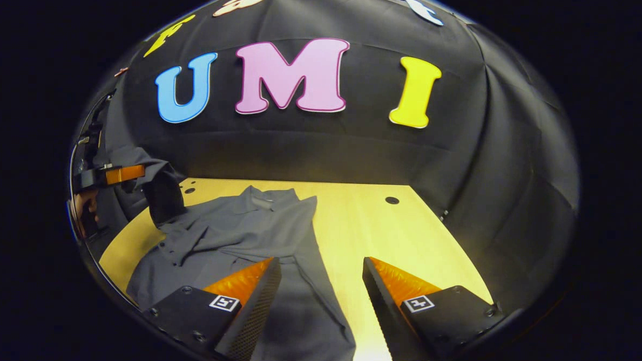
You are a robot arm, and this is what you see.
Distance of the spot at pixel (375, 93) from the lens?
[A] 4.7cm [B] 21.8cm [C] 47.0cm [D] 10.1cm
C

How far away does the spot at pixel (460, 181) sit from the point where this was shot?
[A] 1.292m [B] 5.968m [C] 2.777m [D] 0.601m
D

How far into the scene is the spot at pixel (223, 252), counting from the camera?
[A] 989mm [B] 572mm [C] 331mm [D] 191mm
C

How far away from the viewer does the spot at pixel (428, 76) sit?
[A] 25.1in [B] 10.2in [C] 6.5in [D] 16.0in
D

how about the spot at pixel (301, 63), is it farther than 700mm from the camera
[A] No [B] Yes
A

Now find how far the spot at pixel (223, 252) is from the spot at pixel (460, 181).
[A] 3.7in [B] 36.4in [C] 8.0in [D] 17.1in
B

